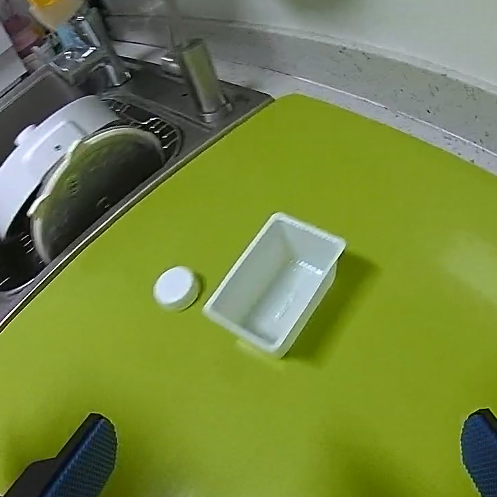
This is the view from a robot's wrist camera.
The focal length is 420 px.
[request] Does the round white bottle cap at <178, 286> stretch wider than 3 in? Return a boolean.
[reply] False
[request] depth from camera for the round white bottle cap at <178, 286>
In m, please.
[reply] 0.292 m.
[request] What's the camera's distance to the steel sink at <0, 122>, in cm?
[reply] 74.5 cm.
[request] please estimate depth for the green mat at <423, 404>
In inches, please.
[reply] 8.9 in.
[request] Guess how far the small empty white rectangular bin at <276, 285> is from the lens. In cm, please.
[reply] 28.1 cm.
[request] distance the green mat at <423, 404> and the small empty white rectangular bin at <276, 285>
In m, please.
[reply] 0.123 m.
